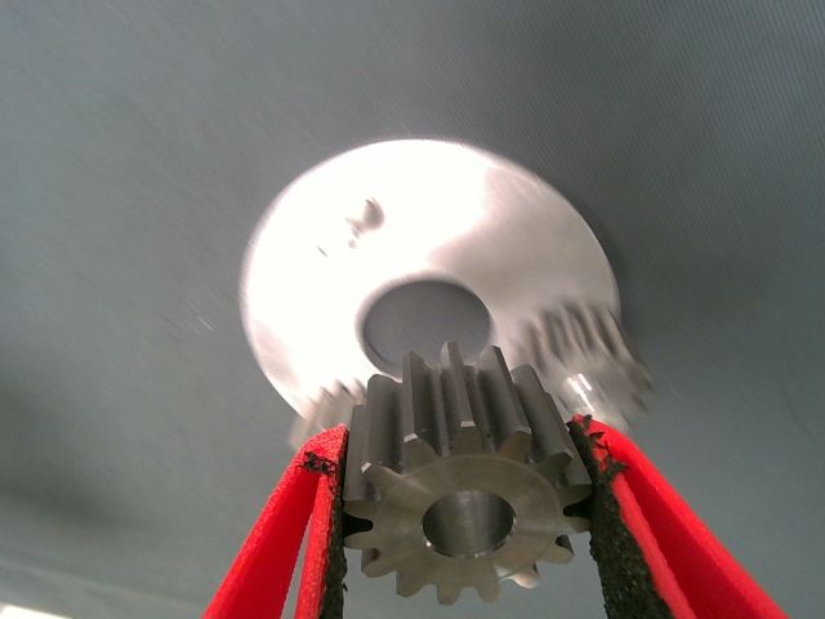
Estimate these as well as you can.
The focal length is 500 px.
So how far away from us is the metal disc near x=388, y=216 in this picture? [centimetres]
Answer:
16.9 cm
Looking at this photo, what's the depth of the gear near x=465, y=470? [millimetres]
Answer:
77 mm
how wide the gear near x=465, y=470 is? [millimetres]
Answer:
39 mm
